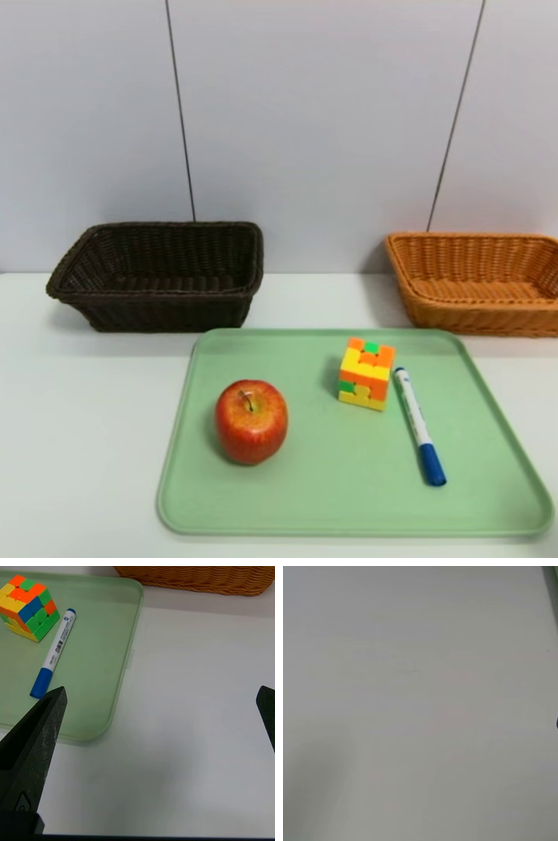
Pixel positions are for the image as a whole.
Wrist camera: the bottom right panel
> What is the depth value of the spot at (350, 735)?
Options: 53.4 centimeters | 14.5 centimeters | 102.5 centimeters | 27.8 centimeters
27.8 centimeters
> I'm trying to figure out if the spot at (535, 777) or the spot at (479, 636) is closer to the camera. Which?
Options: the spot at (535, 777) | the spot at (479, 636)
the spot at (535, 777)
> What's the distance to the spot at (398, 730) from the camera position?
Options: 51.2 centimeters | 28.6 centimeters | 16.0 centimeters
28.6 centimeters
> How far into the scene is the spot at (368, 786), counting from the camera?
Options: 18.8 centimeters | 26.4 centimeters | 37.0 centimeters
26.4 centimeters
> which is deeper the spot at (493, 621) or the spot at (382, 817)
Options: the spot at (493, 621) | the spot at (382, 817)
the spot at (493, 621)
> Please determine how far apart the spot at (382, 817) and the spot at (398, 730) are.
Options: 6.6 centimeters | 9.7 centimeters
6.6 centimeters
